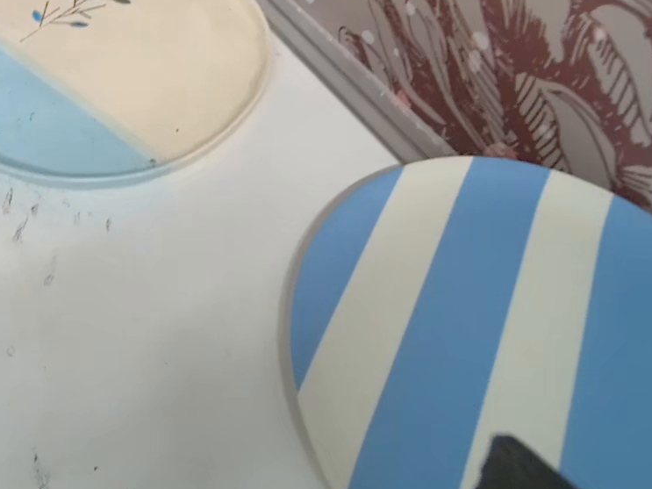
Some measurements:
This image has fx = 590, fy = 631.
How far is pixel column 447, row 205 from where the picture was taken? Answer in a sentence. The estimated depth of pixel column 447, row 205 from the camera is 32.7 cm.
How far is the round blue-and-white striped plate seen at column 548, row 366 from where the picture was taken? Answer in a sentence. The estimated depth of the round blue-and-white striped plate seen at column 548, row 366 from the camera is 29.3 cm.
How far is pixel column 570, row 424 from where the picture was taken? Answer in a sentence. The estimated depth of pixel column 570, row 424 from the camera is 28.2 cm.
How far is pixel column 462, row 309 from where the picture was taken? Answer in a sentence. The estimated depth of pixel column 462, row 309 from the camera is 29.9 cm.
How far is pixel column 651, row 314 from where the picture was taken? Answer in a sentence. The estimated depth of pixel column 651, row 314 from the camera is 31.2 cm.
